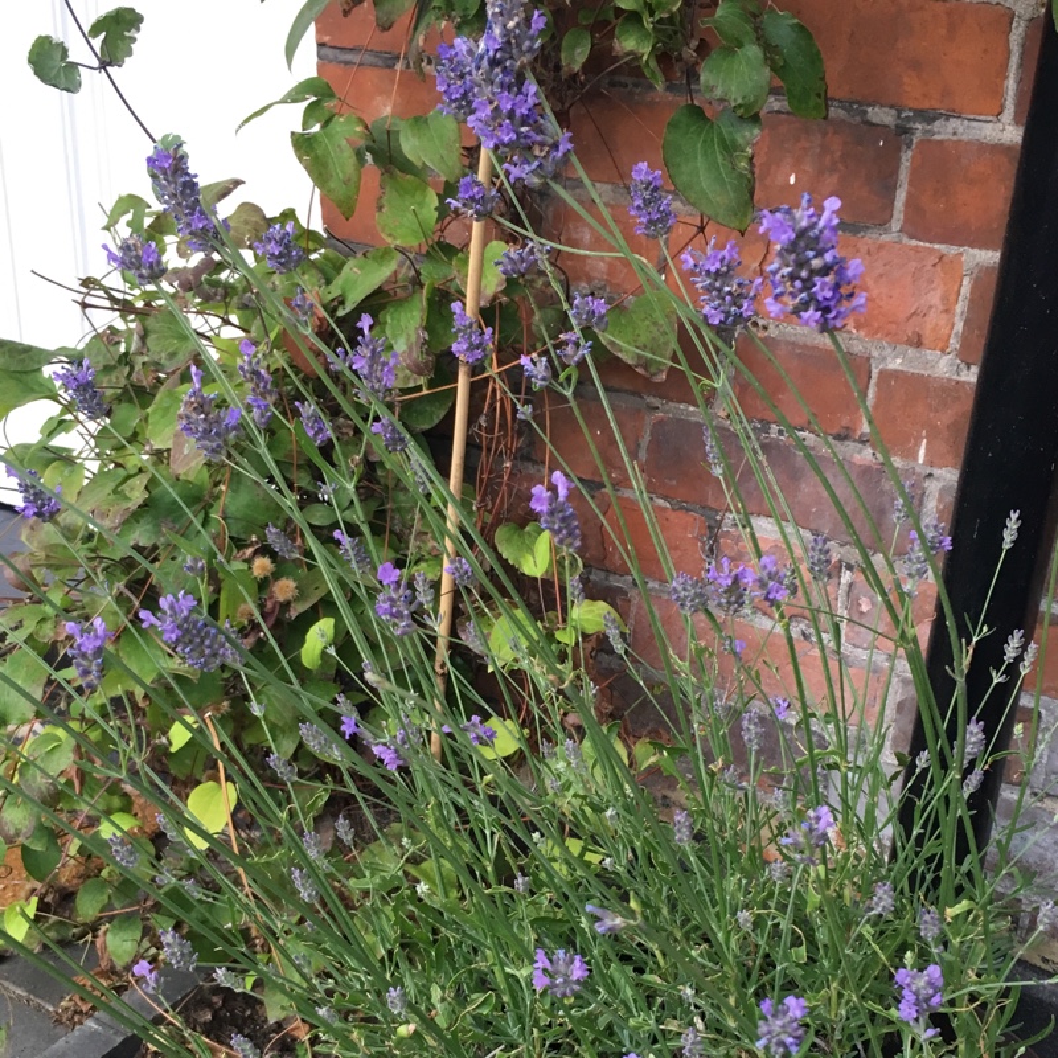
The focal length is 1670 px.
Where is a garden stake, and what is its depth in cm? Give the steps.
Position in the image: (456, 455)
Opposite edges: (435, 757), (483, 148)
Span in the image = √((483 - 435)² + (757 - 148)²) = 611 px
Real span ≈ 47.2 cm
Depth = focal length · real span / span in the image = 1670 · 47.2 / 611 = 129.0 cm
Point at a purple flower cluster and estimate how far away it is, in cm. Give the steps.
Position in the image: (811, 266)
Opposite edges: (792, 208), (829, 329)
Span in the image = √((829 - 792)² + (329 - 208)²) = 127 px
Real span ≈ 6.1 cm
Depth = focal length · real span / span in the image = 1670 · 6.1 / 127 = 80.2 cm
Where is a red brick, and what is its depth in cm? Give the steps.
Position in the image: (790, 475)
Opposite edges: (647, 451), (890, 509)
Span in the image = √((890 - 647)² + (509 - 451)²) = 250 px
Real span ≈ 19.5 cm
Depth = focal length · real span / span in the image = 1670 · 19.5 / 250 = 130.3 cm
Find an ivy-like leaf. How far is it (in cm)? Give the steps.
Position in the image: (713, 163)
Opposite edges: (689, 103), (741, 230)
Span in the image = √((741 - 689)² + (230 - 103)²) = 137 px
Real span ≈ 9.5 cm
Depth = focal length · real span / span in the image = 1670 · 9.5 / 137 = 115.8 cm
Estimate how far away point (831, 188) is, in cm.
121.8
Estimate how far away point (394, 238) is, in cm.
131.1
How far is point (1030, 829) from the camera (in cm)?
130.9
